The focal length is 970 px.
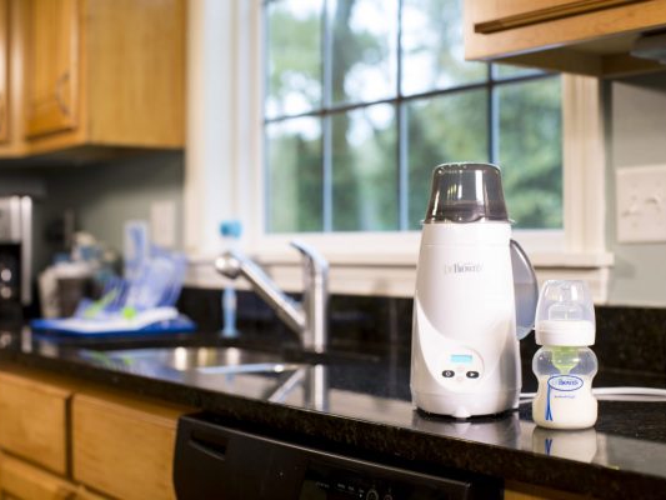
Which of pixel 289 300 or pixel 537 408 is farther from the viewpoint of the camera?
pixel 289 300

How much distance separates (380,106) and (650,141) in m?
0.85

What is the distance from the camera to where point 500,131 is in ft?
6.56

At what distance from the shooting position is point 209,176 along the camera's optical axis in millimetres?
2579

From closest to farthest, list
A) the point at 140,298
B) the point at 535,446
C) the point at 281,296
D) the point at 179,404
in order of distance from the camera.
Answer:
the point at 535,446 → the point at 179,404 → the point at 281,296 → the point at 140,298

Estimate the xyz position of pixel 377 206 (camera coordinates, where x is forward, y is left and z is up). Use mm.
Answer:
(2329, -108, 104)

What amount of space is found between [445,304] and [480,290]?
0.14ft

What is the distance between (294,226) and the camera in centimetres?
252

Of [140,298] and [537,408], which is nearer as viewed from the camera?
[537,408]

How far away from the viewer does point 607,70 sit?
1.54 m

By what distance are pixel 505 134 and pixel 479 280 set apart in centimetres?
96

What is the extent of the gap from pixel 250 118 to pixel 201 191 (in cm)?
24

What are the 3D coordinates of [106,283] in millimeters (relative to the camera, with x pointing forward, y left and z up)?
(2715, 632, -93)

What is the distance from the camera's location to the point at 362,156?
2.41m

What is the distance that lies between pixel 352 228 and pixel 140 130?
659mm

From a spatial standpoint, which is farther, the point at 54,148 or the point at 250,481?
the point at 54,148

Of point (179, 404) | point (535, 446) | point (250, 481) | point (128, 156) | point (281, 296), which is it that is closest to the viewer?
point (535, 446)

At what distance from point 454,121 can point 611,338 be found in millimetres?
1165

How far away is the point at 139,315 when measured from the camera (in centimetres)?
236

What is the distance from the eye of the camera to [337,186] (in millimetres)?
2447

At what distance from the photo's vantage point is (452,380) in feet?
3.69

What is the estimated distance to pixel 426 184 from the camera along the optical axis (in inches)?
87.6

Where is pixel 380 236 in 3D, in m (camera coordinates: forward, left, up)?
(2.22, -0.11, 0.03)
